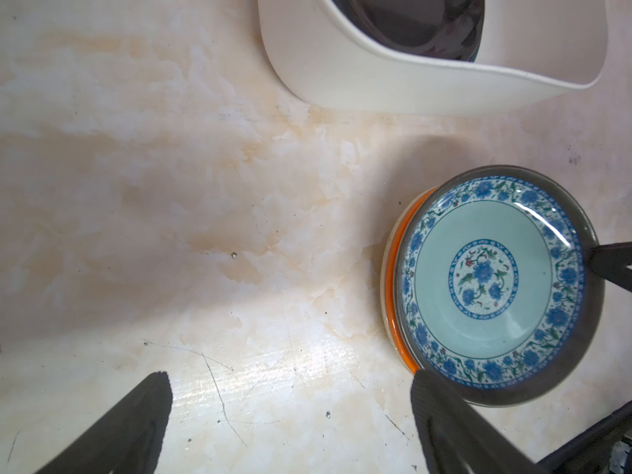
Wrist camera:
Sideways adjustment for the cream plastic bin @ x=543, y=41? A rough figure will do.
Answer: It's 22 centimeters right.
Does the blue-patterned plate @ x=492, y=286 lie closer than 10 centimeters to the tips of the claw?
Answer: Nope
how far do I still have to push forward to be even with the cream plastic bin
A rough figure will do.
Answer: 22 centimeters.
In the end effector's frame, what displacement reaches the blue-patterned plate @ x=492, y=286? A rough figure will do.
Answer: Go 16 centimeters right, 4 centimeters down and 11 centimeters forward.
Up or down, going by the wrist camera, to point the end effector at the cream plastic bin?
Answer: Move the hand up.
